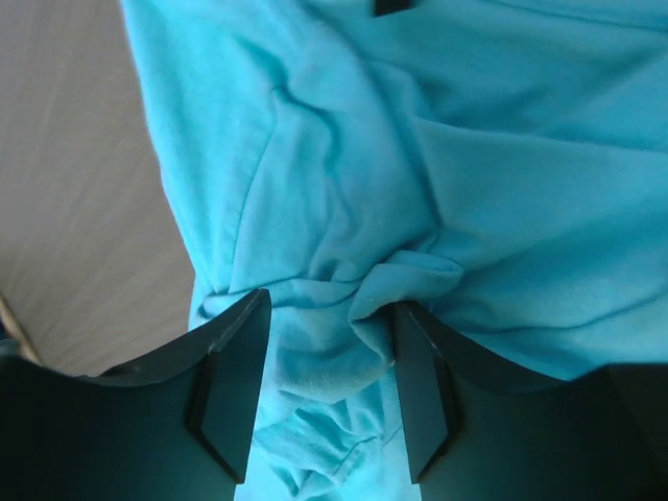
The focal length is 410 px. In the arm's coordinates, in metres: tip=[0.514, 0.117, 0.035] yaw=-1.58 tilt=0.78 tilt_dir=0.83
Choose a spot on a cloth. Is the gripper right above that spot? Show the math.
Cloth: at (457, 156)
Where the gripper would land: (327, 299)
Gap right in the image ≈ 0.039 m
Gap up in the image ≈ 0.054 m
Image right, in the arm's axes = (cos(yaw), sin(yaw)) = (cos(-1.58), sin(-1.58)) = (-0.009, -1.000)
Image up, in the arm's axes = (-sin(yaw), cos(yaw)) = (1.000, -0.009)
Move = gap right × image right + gap up × image up = 0.039 × (-0.009, -1.000) + 0.054 × (1.000, -0.009) = (0.054, -0.039) m
Target = tip + move = (0.514, 0.117) + (0.054, -0.039) = (0.568, 0.078) m
Distance to move = √(0.054² + (-0.039)²) = 0.067 m
Lined up (within 0.02 m)? 0.067 ≥ 0.02, so no
